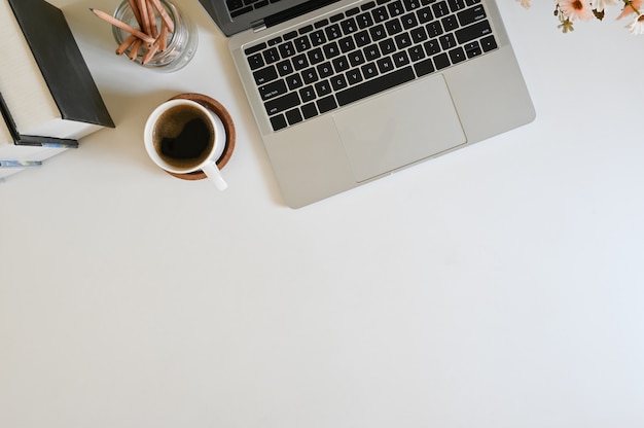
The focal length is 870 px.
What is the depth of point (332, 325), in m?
1.036
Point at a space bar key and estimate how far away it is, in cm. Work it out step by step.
Position in the image: (374, 85)
Endpoints: (337, 100), (413, 71)
Apparent size = √((413 − 337)² + (100 − 71)²) = 81 px
Real size ≈ 9.2 cm
Depth = focal length × real size ÷ apparent size = 870 × 9.2 ÷ 81 = 98.8 cm
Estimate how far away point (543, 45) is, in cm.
101.5
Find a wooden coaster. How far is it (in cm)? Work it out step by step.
Position in the image: (226, 125)
Endpoints: (205, 177), (211, 98)
Apparent size = √((211 − 205)² + (177 − 98)²) = 79 px
Real size ≈ 9.2 cm
Depth = focal length × real size ÷ apparent size = 870 × 9.2 ÷ 79 = 101.3 cm
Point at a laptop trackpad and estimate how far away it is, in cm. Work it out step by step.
Position in the image: (399, 128)
Endpoints: (345, 148), (454, 108)
Apparent size = √((454 − 345)² + (148 − 108)²) = 116 px
Real size ≈ 13.4 cm
Depth = focal length × real size ÷ apparent size = 870 × 13.4 ÷ 116 = 100.5 cm
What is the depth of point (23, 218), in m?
1.041
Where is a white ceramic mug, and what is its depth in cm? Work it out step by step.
Position in the image: (185, 139)
Endpoints: (152, 112), (226, 184)
Apparent size = √((226 − 152)² + (184 − 112)²) = 103 px
Real size ≈ 11.6 cm
Depth = focal length × real size ÷ apparent size = 870 × 11.6 ÷ 103 = 98.0 cm
